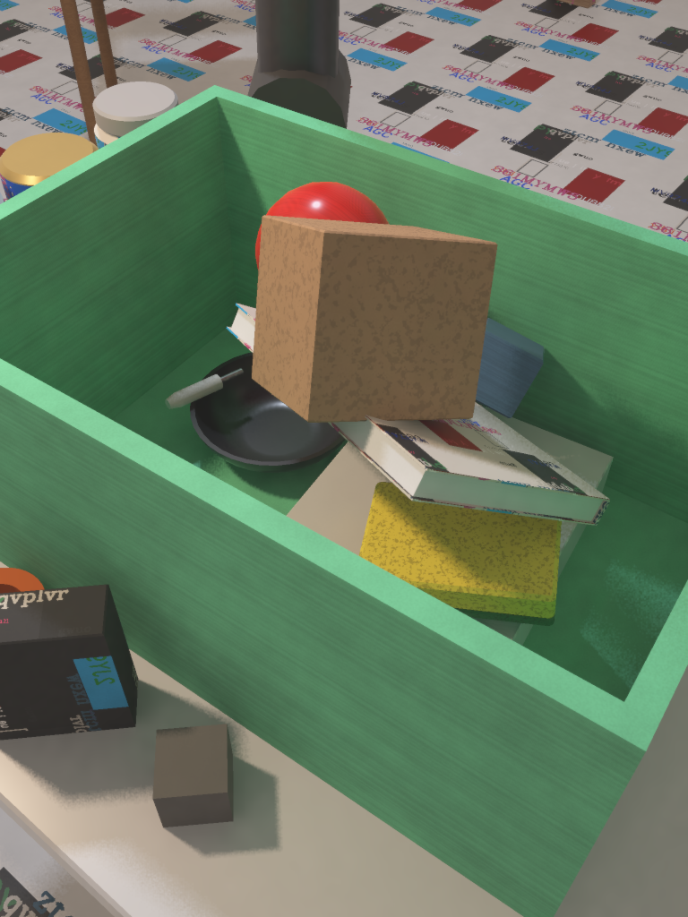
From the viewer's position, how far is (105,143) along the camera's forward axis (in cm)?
61.9

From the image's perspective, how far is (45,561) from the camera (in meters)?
0.467

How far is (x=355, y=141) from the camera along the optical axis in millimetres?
504

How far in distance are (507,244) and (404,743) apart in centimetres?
27.2

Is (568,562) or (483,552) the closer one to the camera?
(483,552)

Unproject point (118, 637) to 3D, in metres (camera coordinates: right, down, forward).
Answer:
(-0.104, 0.083, 0.416)

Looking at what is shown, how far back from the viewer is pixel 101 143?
0.622 m

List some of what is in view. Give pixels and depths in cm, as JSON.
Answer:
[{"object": "box", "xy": [370, 319], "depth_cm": 36.0}, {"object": "plug", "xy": [200, 389], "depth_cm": 55.4}]

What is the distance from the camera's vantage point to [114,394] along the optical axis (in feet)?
1.900

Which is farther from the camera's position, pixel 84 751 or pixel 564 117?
pixel 564 117

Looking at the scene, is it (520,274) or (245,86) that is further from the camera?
(245,86)

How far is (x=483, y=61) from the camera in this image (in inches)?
95.30

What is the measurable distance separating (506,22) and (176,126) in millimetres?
2405

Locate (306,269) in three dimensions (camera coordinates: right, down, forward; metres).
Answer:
(-0.015, -0.075, 0.358)

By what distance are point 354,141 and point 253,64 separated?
6.899 ft

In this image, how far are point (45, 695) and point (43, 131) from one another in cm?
202.1

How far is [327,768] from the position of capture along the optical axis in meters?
0.413

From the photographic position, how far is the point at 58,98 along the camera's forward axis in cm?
225.5
